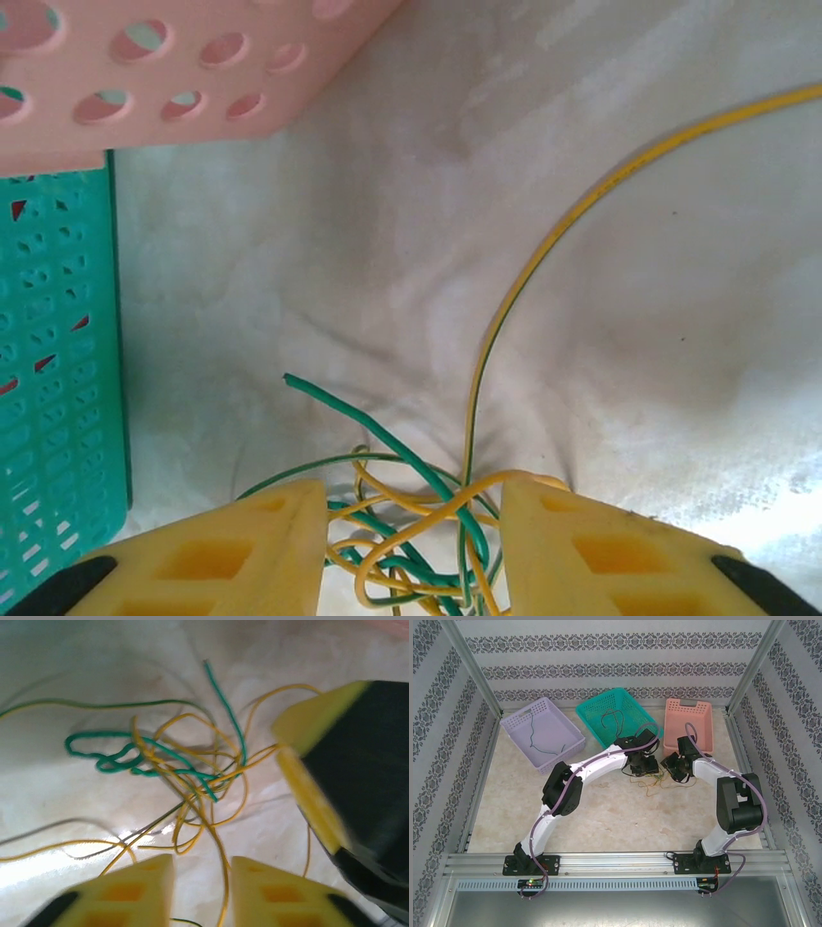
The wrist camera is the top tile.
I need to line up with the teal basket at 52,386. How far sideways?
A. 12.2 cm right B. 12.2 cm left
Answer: B.
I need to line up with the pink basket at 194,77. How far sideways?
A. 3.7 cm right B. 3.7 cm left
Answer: B.
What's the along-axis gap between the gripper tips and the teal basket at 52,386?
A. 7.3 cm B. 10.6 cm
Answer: A.
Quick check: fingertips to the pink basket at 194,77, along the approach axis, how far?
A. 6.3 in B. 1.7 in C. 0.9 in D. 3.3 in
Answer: C.
